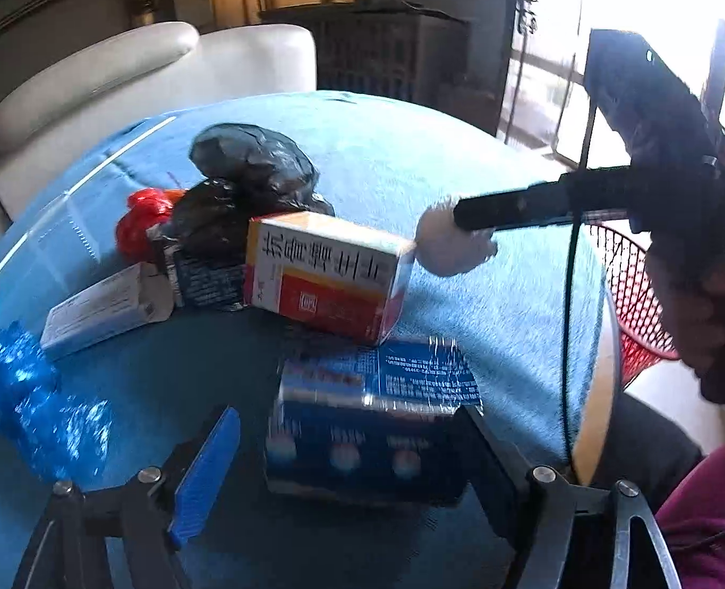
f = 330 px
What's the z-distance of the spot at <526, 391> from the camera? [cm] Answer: 15.8 centimetres
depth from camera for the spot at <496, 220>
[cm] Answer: 13.1 centimetres
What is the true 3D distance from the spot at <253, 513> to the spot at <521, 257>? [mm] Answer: 242 millimetres
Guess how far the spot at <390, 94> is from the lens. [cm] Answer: 174.3 centimetres
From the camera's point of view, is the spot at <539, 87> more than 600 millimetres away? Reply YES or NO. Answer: YES
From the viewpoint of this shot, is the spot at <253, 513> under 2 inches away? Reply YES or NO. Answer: NO
